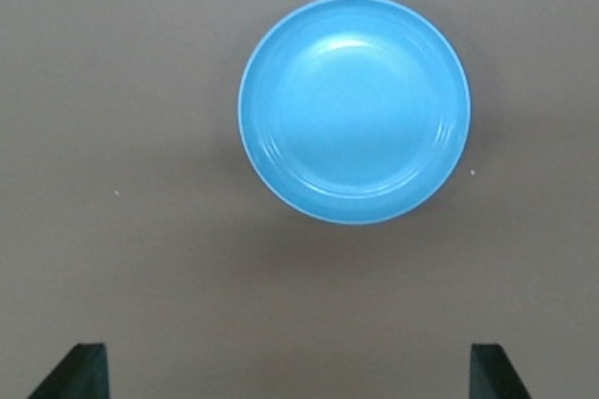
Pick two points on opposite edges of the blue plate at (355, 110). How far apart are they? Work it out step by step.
True size ≈ 20.0 cm
Edge pixels: (237, 110), (471, 110)
Apparent size = 471 − 237 = 234 px
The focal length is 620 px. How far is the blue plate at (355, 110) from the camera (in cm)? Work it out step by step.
Distance = focal length × true size ÷ apparent size = 620 × 20.0 ÷ 234 = 53.0 cm
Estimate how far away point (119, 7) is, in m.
0.539
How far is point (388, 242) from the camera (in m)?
0.570
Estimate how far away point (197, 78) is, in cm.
54.9
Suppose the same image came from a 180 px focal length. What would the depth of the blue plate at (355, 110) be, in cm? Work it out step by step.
Distance = focal length × true size ÷ apparent size = 180 × 20.0 ÷ 234 = 15.4 cm
